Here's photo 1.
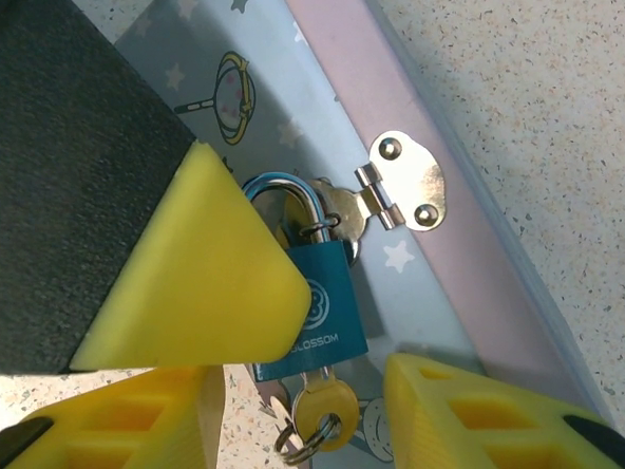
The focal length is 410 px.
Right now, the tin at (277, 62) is three inches from the gripper tips.
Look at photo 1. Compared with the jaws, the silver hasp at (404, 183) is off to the right.
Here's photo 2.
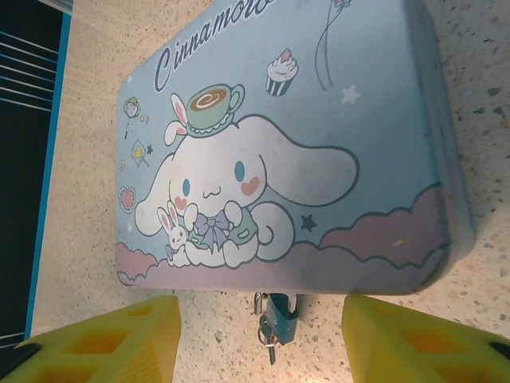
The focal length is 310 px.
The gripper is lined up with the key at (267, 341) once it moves zero inches to the right and four inches down.
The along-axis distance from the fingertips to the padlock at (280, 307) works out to two inches.
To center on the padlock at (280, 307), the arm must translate right.
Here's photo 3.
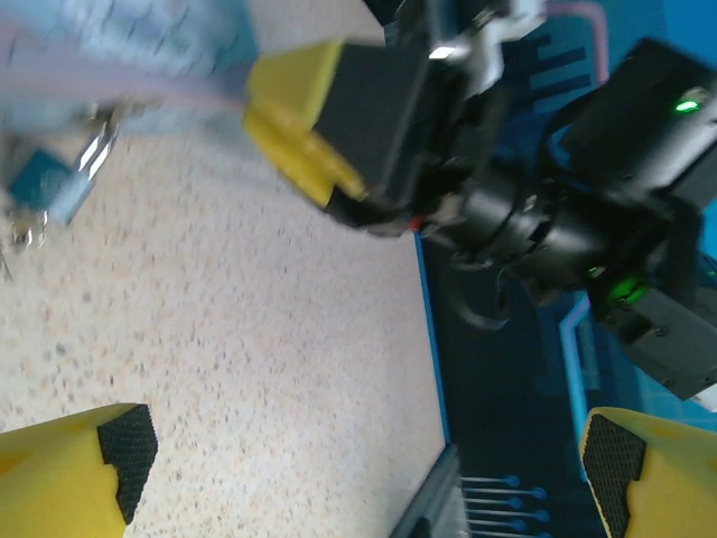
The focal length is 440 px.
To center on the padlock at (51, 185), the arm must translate left.
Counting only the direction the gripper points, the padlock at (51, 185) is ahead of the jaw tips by four inches.
